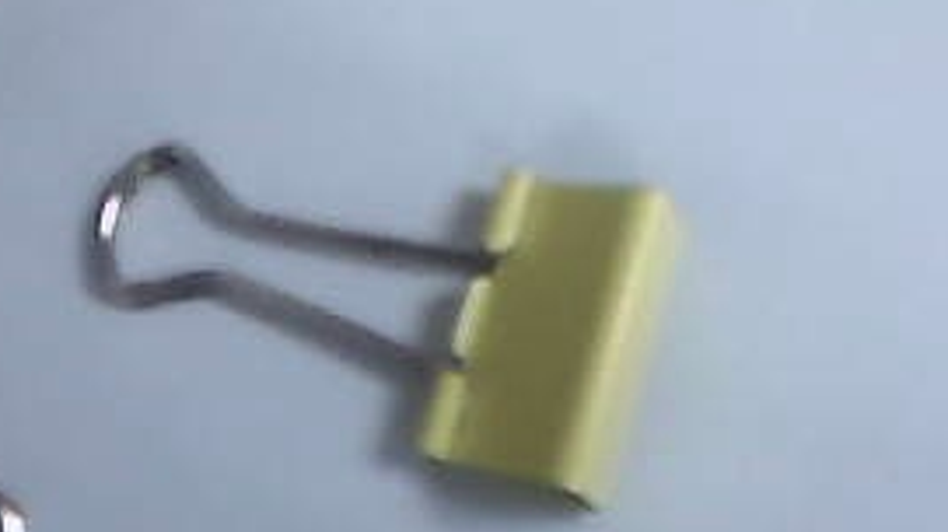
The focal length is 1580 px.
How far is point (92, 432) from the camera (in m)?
0.13
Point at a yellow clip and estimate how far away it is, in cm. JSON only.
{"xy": [529, 390], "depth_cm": 12.8}
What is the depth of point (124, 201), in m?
0.14
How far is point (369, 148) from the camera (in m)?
0.14
